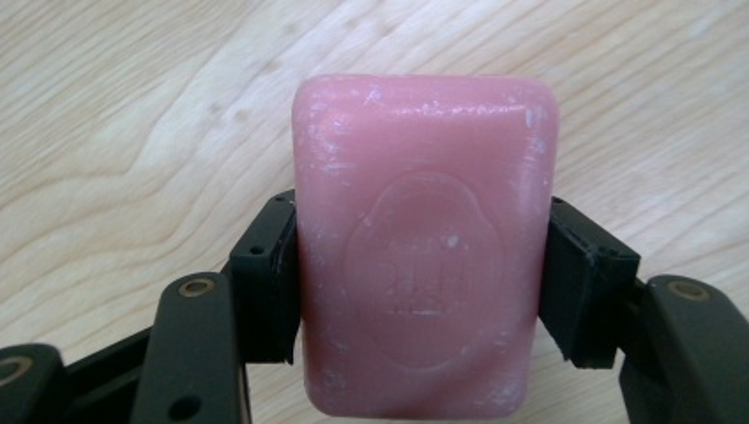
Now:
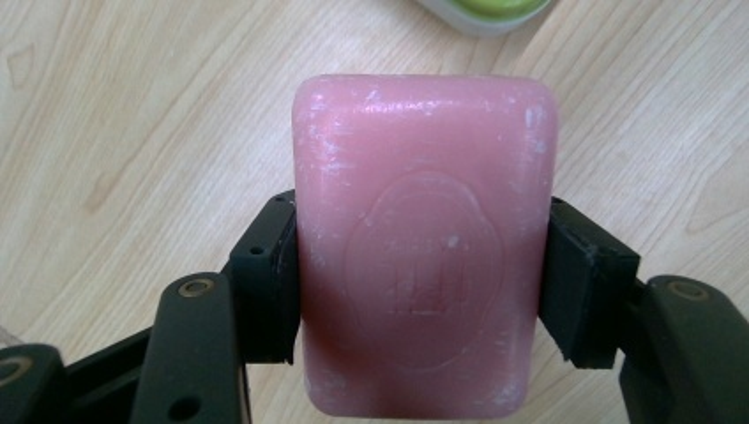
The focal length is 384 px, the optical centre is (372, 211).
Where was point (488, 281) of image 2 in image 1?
moved
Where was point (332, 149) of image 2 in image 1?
moved
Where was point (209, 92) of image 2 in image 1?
out of view
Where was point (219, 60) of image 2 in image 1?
out of view
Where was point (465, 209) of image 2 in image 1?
moved
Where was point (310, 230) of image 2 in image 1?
moved
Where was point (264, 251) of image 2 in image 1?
on the gripper
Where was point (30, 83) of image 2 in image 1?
out of view
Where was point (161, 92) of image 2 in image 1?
out of view
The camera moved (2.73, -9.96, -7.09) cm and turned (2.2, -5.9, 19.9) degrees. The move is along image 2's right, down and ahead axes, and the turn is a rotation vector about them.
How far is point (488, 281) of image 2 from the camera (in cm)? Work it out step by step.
Match in image 1: it moved, so can't triangulate
Depth ≈ 8.2 cm
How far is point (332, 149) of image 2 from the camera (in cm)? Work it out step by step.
Match in image 1: it moved, so can't triangulate
Depth ≈ 7.7 cm
